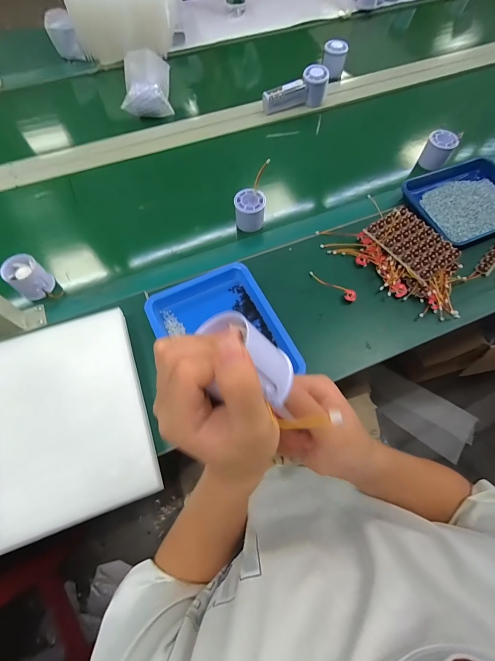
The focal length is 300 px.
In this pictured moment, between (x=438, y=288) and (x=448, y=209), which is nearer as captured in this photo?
(x=438, y=288)

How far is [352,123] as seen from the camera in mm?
1687

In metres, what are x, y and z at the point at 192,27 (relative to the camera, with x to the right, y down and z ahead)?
(-0.153, -0.841, 0.841)

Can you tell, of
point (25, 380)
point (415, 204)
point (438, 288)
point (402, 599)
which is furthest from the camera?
point (415, 204)

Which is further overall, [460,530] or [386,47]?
[386,47]

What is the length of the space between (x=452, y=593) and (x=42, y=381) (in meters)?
0.49

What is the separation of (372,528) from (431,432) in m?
1.08

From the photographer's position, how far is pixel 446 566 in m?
0.21

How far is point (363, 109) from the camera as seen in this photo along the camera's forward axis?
160.3 centimetres

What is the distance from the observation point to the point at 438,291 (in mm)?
478

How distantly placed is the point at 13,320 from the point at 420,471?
0.57 metres

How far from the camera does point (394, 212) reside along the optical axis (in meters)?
0.53

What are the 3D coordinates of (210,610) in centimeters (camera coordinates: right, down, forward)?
(-2.5, 19.3, 20.8)

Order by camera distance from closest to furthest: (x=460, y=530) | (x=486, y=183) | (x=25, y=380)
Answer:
(x=460, y=530), (x=25, y=380), (x=486, y=183)

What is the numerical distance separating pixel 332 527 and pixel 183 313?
0.35 meters

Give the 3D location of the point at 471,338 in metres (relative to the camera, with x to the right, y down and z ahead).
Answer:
(0.595, 0.022, 0.802)

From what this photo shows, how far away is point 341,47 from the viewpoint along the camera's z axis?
2.472 feet

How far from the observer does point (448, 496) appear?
0.32 metres

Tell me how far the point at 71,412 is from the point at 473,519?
0.51 m

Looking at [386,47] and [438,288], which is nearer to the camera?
[438,288]

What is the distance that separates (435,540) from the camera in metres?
0.23

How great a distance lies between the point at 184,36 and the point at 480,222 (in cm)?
91.3

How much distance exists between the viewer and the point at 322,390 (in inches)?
9.59
